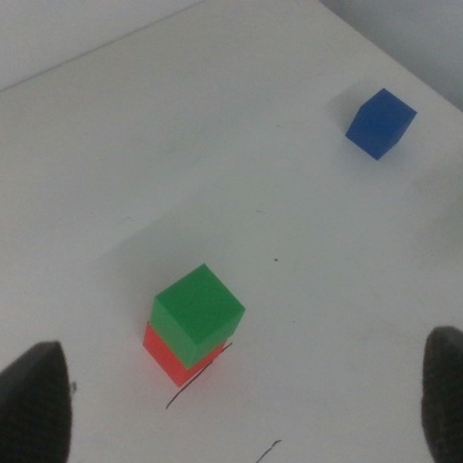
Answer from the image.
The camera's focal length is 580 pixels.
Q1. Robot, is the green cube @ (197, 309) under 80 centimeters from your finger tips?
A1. yes

